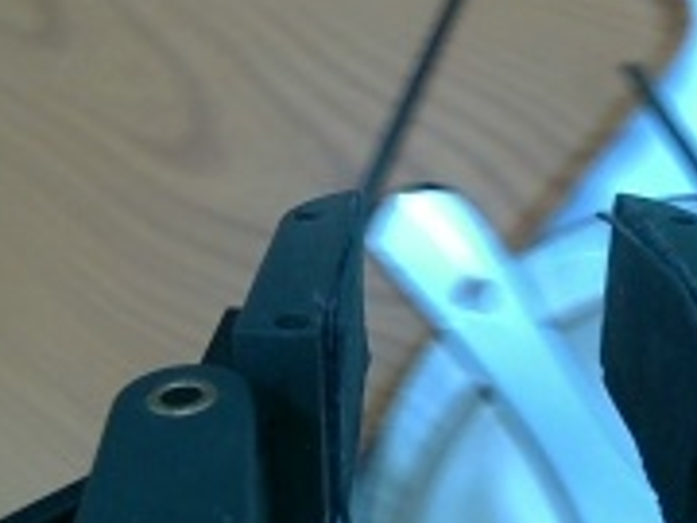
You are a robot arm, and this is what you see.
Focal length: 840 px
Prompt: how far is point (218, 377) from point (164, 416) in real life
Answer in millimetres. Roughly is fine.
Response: 6 mm

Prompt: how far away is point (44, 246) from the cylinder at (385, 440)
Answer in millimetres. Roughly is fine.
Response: I'd need a view that shows the cylinder, and this one doesn't.

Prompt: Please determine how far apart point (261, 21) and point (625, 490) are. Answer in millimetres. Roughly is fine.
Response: 196 mm

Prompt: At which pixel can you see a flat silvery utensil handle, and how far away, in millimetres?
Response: (474, 300), 135 mm

